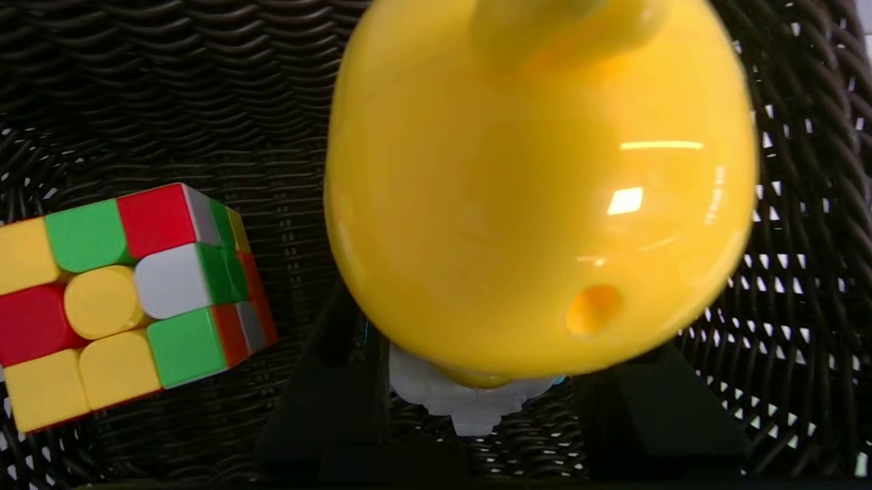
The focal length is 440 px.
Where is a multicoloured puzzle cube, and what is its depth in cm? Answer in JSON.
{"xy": [134, 307], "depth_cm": 12.1}
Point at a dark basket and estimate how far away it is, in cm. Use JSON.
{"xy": [165, 90], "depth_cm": 15.1}
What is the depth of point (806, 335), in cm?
13.9
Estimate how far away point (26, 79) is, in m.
0.14
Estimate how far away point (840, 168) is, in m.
0.12
